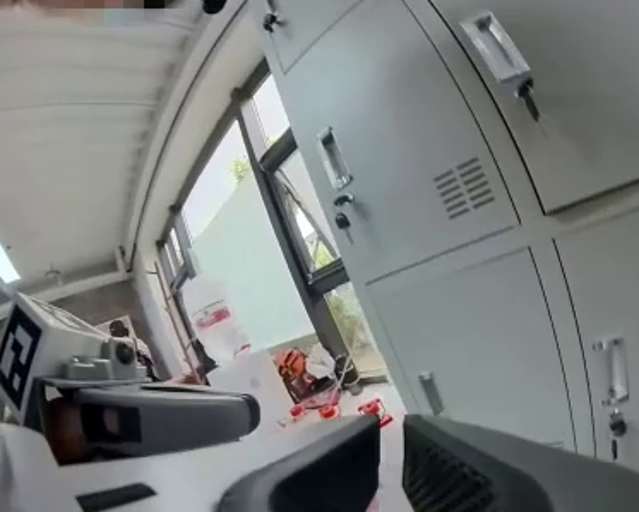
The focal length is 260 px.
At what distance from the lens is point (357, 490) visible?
0.073 meters

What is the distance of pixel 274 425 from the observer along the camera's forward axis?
122.3 centimetres

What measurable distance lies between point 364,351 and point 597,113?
156.8cm

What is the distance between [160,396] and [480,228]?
0.359 m

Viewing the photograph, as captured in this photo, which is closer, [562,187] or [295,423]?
[562,187]

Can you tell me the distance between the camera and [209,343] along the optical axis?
1373 mm

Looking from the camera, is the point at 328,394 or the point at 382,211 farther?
the point at 328,394

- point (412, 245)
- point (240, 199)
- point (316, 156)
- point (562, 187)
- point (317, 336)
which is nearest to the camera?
point (562, 187)

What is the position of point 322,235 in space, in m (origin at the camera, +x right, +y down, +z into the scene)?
(0.019, -0.125, 1.585)

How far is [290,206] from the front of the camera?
1.726 meters

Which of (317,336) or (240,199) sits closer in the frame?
(317,336)

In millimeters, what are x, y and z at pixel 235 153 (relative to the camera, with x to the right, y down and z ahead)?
(-708, -842, 2148)

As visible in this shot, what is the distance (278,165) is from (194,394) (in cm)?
170.3

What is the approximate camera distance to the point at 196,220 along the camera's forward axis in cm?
288.0

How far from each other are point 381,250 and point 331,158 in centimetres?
18.4

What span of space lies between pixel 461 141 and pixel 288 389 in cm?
152.2

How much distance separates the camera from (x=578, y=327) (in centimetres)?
21.2

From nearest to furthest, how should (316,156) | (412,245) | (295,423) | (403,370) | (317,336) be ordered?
(412,245) < (403,370) < (316,156) < (295,423) < (317,336)

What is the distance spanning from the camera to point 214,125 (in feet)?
7.383

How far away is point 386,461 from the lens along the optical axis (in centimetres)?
71.7

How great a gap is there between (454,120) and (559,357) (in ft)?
1.163

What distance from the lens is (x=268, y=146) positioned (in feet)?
5.999

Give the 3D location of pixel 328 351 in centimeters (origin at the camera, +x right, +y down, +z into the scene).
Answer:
(3.7, 59.7, 156.1)
